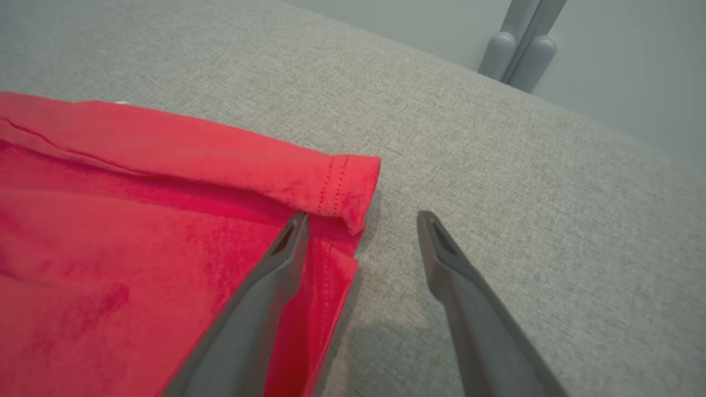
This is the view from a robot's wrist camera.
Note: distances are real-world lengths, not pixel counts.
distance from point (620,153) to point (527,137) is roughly 5.6 cm
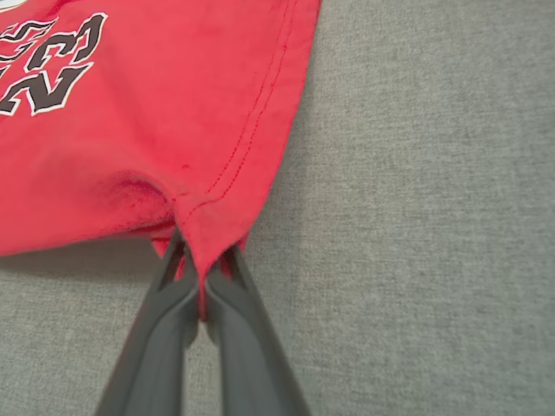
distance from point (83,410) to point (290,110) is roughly 14.6 cm
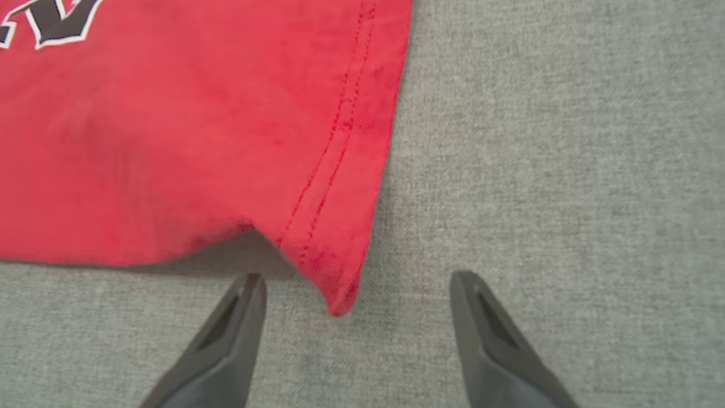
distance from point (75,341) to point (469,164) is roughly 12.6 cm
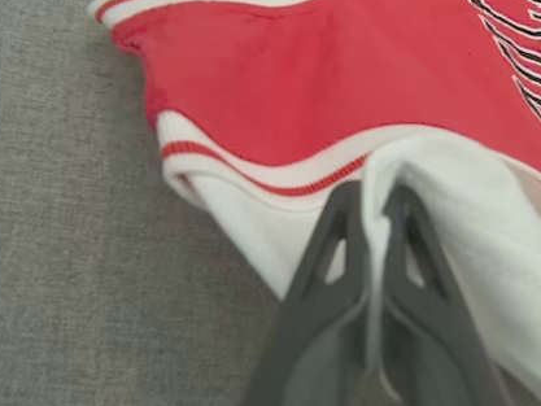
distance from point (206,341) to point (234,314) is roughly 0.9 cm
